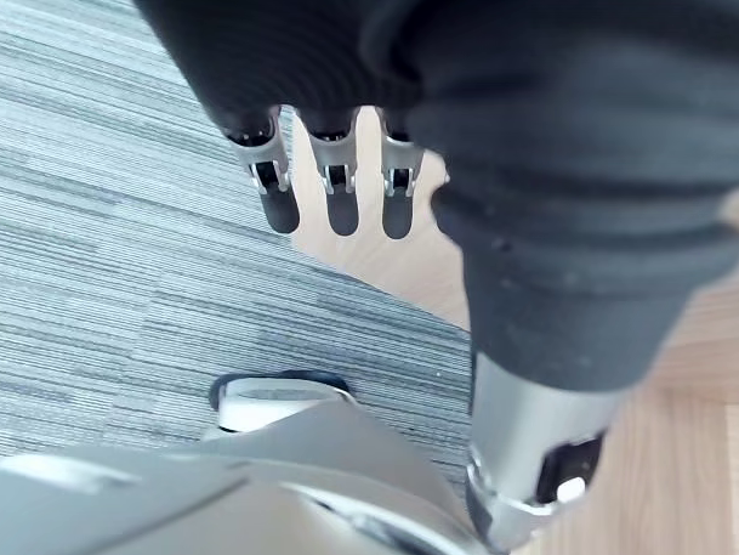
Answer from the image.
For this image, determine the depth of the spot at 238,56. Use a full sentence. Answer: The camera depth at the spot at 238,56 is 2.4 inches.
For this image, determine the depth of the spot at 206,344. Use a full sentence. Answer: The camera depth at the spot at 206,344 is 21.3 inches.
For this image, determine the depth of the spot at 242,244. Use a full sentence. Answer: The camera depth at the spot at 242,244 is 23.4 inches.
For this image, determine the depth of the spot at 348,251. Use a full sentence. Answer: The camera depth at the spot at 348,251 is 19.0 inches.
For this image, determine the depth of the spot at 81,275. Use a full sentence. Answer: The camera depth at the spot at 81,275 is 21.1 inches.
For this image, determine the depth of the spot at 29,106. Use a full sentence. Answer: The camera depth at the spot at 29,106 is 23.3 inches.
